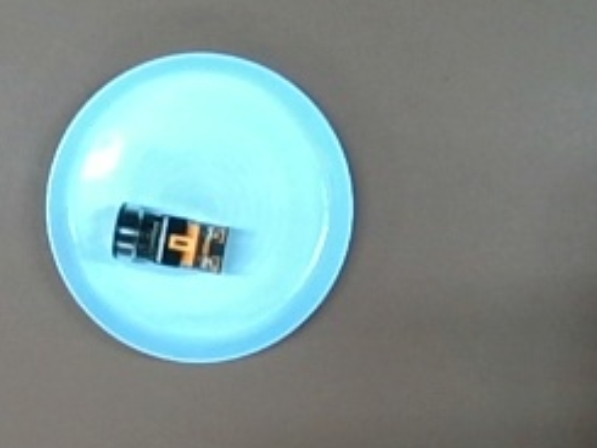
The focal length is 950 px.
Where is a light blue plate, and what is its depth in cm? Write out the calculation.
Pixel: (205, 137)
Edges: (199, 54), (199, 361)
Size in pixels = 361 - 54 = 307 px
Actual size ~ 18.5 cm
Depth = focal length * actual size / size in pixels = 950 * 18.5 / 307 = 57.2 cm
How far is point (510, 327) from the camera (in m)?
0.60
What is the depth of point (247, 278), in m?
0.59
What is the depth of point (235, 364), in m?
0.60
